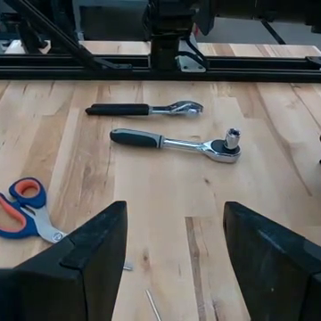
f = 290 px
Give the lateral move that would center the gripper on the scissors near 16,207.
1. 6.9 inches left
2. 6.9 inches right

1. 6.9 inches left

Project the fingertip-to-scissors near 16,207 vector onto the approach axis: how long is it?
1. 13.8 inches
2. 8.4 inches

2. 8.4 inches

